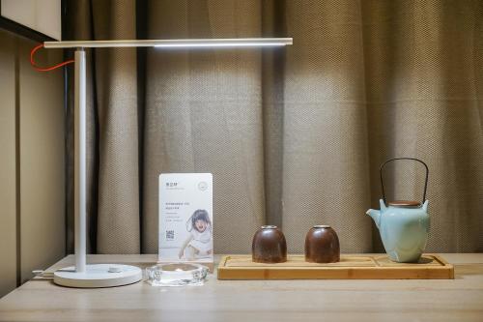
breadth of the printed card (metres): 0.10
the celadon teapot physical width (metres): 0.09
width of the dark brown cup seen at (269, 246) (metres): 0.06
